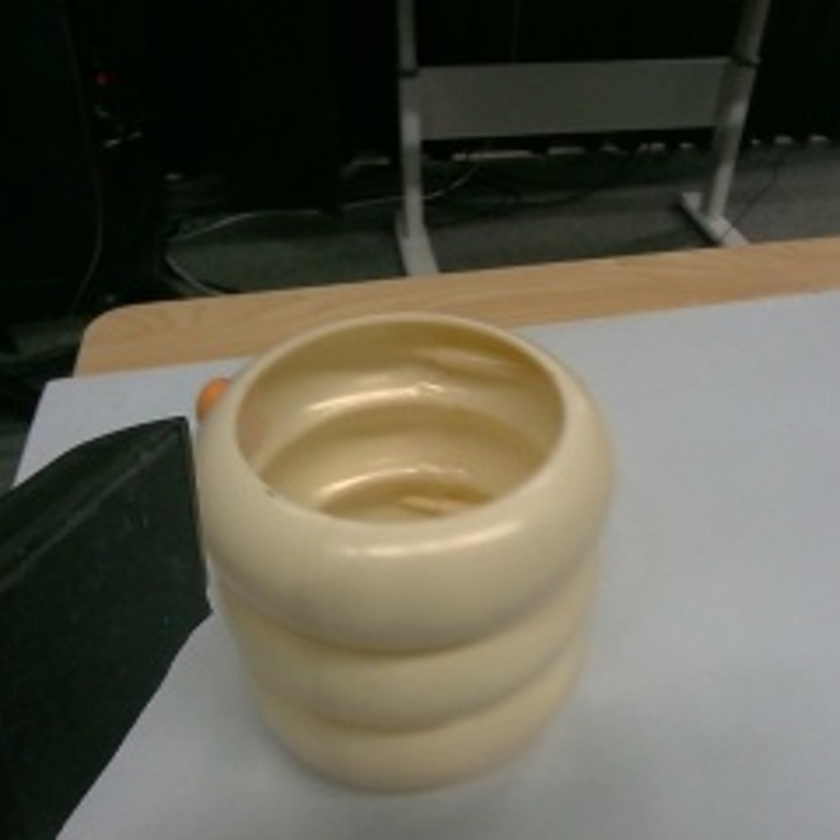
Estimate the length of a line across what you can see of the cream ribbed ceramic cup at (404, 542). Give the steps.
True size ≈ 12.9 cm
Opposite edges: (404, 316), (404, 789)
Size in pixels = 789 − 316 = 473 px
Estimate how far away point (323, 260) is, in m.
1.681
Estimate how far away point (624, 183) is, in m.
2.025
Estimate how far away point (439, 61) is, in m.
1.680
